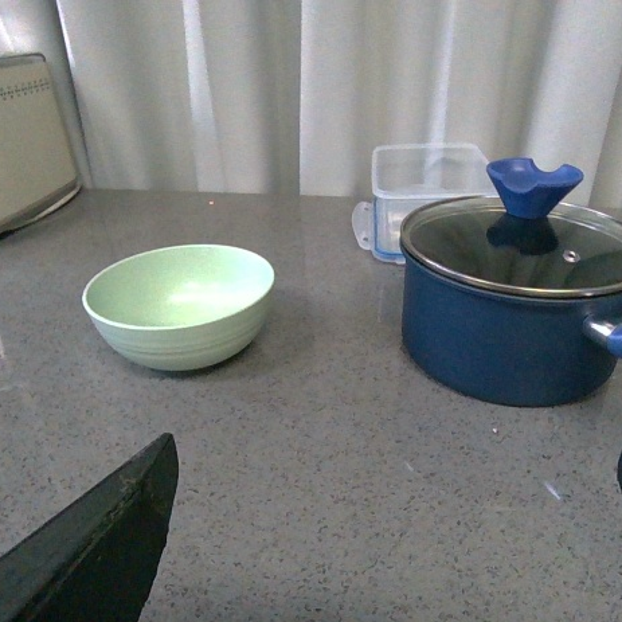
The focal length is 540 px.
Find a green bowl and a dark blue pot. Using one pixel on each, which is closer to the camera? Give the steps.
Green bowl: pixel (179, 304), depth: about 44.2 cm
Dark blue pot: pixel (525, 316), depth: about 30.9 cm
Depths: 30.9 < 44.2
Answer: dark blue pot
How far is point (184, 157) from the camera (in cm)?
76.1
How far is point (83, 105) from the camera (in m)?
0.72
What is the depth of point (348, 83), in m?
0.67
